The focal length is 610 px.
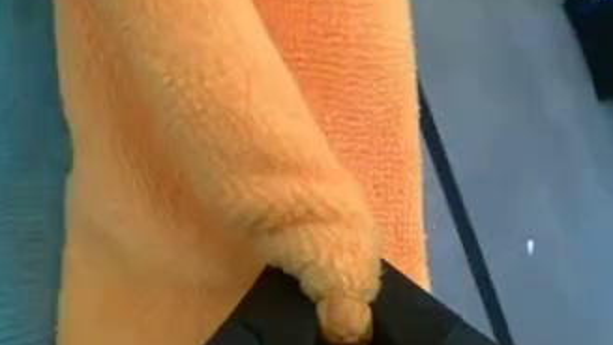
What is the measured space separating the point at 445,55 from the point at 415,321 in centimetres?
205.3

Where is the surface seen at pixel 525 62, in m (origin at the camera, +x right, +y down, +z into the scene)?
(0.820, -0.412, 2.363)

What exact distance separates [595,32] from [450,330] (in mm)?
2836

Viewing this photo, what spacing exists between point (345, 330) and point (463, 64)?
2124 millimetres

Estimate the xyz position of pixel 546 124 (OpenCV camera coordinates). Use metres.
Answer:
(0.879, -0.176, 2.321)

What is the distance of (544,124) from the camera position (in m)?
2.311

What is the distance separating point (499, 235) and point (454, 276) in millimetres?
277

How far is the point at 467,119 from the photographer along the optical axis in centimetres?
201.9

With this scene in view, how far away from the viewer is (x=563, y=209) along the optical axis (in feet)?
7.248

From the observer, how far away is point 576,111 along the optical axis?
8.203 ft

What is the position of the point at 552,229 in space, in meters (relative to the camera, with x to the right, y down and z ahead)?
(0.826, 0.194, 2.129)

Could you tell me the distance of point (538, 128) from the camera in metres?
2.278

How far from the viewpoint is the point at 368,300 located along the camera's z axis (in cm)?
8.4

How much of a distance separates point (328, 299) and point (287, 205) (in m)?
0.018

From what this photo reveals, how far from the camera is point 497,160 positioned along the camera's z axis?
205.5 cm

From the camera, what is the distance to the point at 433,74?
197.5cm

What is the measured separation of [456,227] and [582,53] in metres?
1.286

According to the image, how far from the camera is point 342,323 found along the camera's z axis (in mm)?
80
